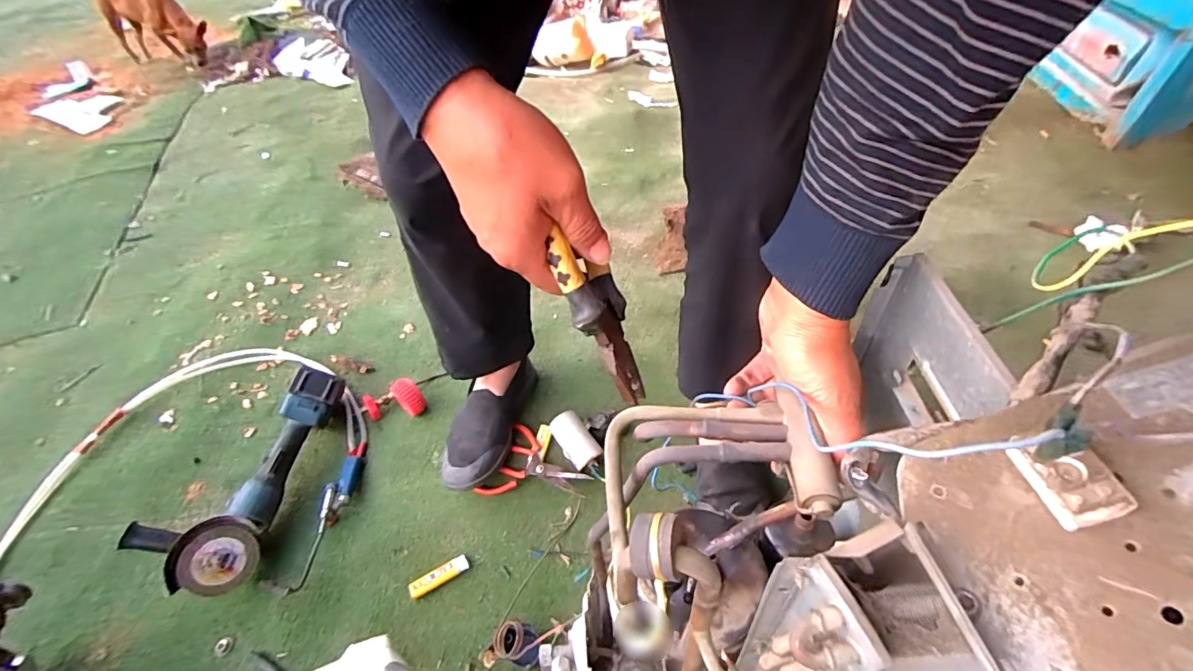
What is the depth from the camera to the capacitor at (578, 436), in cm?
80.7
